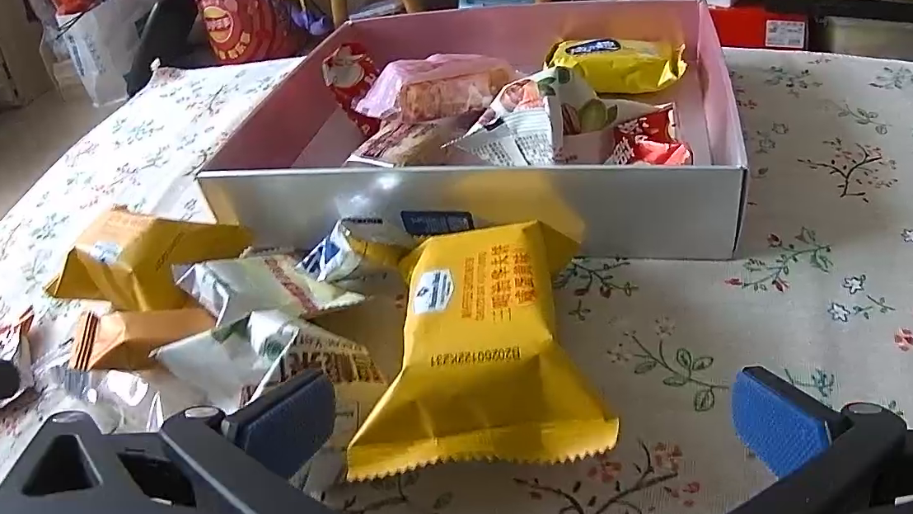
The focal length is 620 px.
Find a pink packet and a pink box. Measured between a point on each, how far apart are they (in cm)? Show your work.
Pink packet: pixel (448, 84), depth ~ 32.4 cm
Pink box: pixel (274, 177), depth ~ 25.7 cm
Difference across the image ~ 8.9 cm
Depth difference = 32.4 - 25.7 = 6.7 cm
Total distance = sqrt(difference across the image**2 + depth difference**2) = sqrt(8.9**2 + 6.7**2) = 11.1 cm
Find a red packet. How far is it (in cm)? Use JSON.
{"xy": [348, 69], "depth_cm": 33.8}
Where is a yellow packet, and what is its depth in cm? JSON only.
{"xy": [485, 382], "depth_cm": 16.1}
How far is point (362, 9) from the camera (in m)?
1.222
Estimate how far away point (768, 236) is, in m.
0.256
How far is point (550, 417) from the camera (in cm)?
16.1
